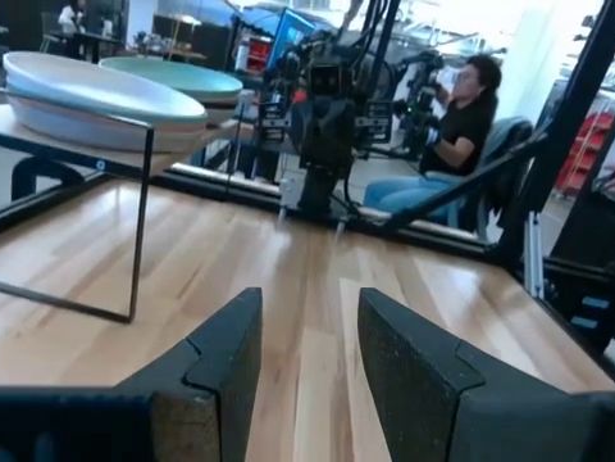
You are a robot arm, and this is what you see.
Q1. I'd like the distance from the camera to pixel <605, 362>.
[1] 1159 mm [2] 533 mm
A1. 2

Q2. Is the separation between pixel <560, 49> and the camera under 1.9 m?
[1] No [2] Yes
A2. 1

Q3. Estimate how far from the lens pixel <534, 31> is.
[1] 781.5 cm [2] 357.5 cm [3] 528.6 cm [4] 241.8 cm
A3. 2

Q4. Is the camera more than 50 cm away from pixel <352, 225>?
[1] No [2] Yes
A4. 2

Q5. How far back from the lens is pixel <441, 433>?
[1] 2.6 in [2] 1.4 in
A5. 1

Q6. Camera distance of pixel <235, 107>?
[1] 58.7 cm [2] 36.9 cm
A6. 1

